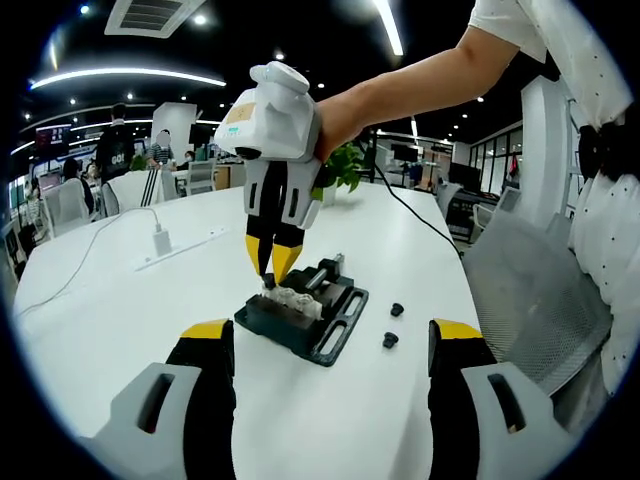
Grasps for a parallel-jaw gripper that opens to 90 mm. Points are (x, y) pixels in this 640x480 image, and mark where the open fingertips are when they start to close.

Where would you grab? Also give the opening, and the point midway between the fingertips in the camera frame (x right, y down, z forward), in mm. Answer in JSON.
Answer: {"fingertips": [[383, 309], [409, 316]], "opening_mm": 39, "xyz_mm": [97, 112, 272]}

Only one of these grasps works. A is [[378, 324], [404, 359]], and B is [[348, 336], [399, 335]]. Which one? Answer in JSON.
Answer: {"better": "A", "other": "slips"}

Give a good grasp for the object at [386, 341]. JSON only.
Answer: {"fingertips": [[376, 335], [404, 347]]}

